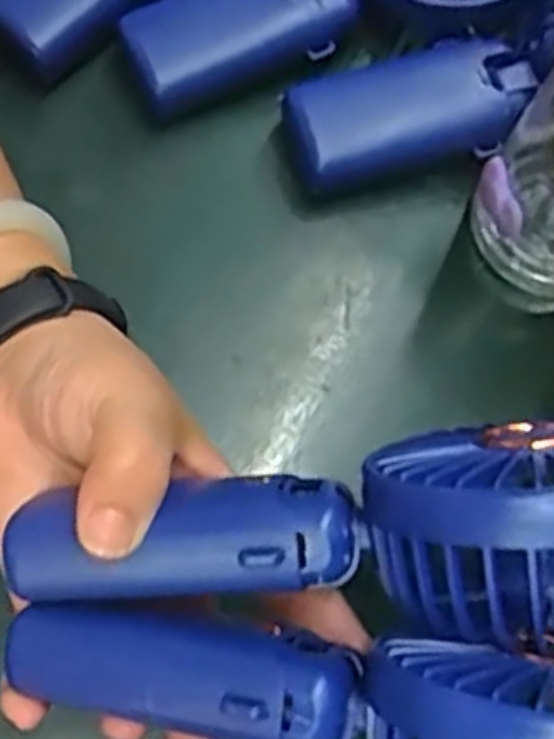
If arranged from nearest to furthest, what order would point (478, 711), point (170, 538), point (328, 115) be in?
1. point (478, 711)
2. point (170, 538)
3. point (328, 115)

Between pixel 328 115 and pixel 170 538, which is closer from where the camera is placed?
pixel 170 538

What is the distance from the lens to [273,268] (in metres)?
0.399

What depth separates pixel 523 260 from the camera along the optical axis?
392mm

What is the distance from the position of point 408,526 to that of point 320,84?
0.210m

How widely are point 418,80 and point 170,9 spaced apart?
4.01 inches

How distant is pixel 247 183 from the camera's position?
16.12 inches

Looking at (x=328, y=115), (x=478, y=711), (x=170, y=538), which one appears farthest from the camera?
(x=328, y=115)

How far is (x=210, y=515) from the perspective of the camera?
26.4 centimetres

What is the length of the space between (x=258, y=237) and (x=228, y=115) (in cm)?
5.2

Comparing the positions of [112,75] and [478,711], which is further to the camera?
[112,75]

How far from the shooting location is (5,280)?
31.5 centimetres

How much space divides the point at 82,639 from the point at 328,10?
264mm

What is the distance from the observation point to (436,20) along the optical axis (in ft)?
1.329

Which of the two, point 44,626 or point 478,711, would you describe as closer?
point 478,711

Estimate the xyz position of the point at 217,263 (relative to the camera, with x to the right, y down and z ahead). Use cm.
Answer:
(-2.4, -4.2, 39.9)

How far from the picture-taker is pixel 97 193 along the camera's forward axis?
40.0cm

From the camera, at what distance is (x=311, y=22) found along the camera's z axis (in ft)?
1.311

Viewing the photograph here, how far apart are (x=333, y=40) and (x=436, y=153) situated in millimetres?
62

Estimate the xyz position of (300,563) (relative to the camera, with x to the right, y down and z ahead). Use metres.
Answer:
(0.006, 0.050, 0.257)

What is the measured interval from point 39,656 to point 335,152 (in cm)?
22.1

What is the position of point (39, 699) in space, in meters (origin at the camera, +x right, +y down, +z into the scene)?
(-0.066, 0.092, 0.272)

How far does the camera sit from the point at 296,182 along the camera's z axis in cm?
40.5
